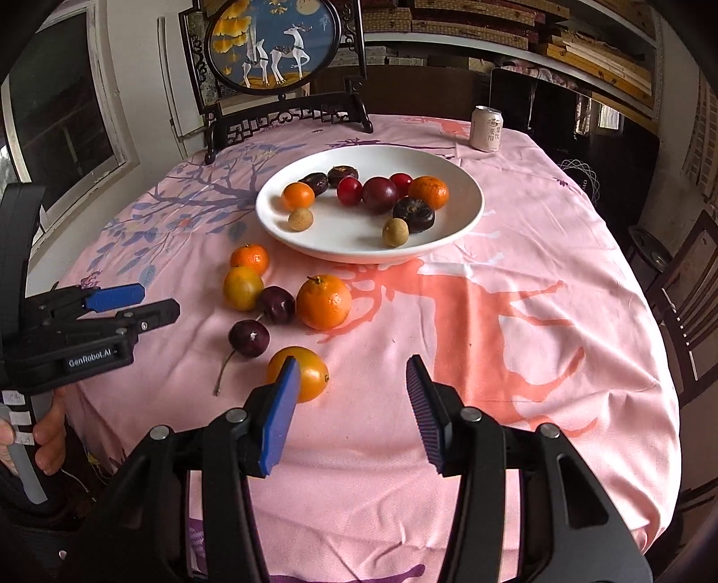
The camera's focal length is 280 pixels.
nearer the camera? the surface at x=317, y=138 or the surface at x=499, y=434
surface at x=499, y=434
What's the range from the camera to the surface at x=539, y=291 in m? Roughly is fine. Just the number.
0.21
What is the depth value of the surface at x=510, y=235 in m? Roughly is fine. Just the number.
0.27
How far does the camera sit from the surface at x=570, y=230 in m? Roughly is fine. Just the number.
0.26
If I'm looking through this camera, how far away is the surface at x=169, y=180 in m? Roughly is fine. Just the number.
0.48
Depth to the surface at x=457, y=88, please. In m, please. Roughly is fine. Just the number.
0.89
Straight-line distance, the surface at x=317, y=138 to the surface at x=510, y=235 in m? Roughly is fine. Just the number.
0.44
